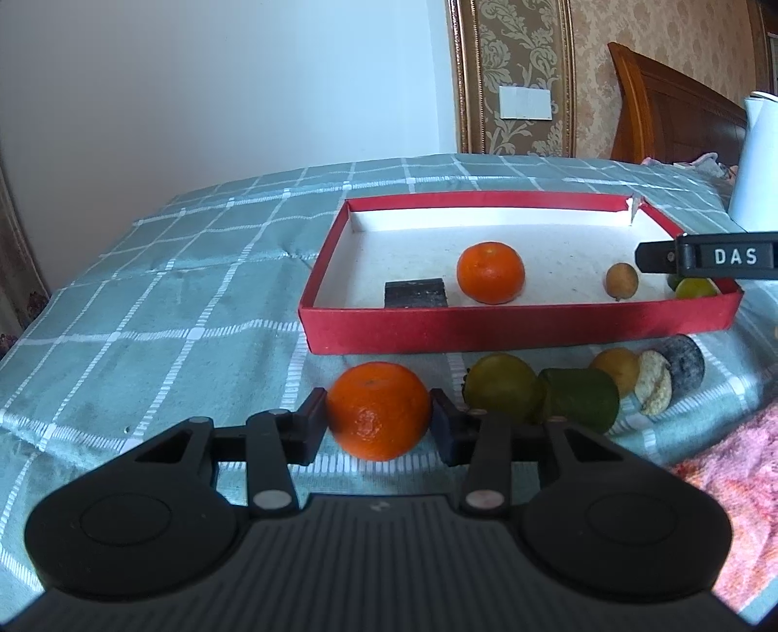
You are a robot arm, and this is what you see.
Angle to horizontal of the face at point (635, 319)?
83 degrees
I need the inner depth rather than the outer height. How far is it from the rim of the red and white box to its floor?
3.2 cm
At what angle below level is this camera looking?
36 degrees
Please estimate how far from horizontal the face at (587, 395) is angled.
23 degrees
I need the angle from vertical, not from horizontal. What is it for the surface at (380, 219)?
16 degrees
